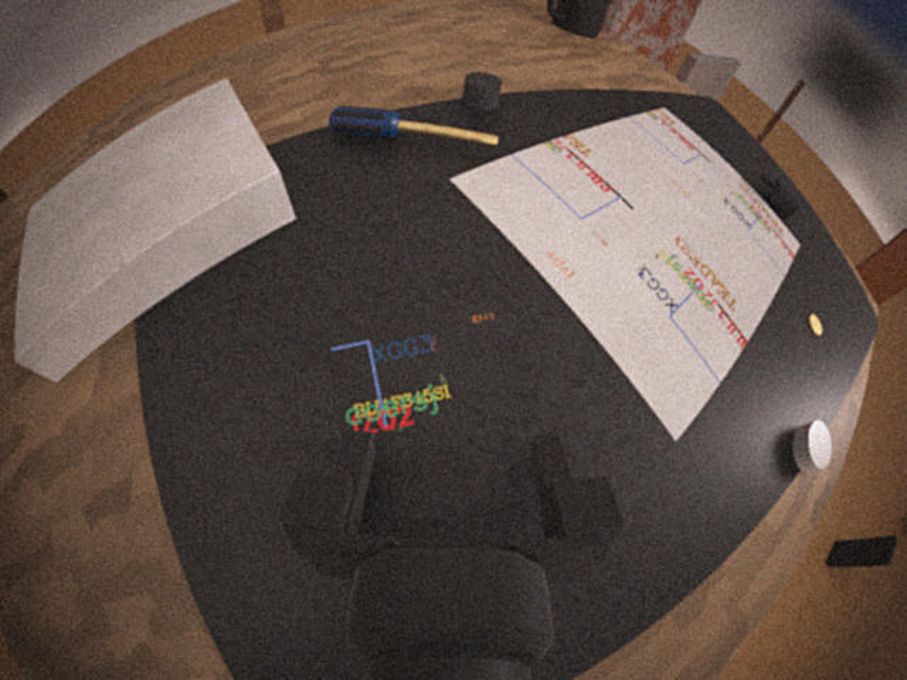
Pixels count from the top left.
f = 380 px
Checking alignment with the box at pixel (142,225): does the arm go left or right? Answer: left
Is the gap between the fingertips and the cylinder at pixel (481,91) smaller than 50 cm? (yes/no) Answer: yes
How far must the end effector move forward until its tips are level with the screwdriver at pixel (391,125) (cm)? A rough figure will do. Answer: 15 cm
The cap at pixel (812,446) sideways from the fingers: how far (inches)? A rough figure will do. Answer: right: 10 in
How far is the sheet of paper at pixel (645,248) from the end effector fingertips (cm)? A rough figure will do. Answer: 18 cm
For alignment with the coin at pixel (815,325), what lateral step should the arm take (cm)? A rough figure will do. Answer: right: 32 cm
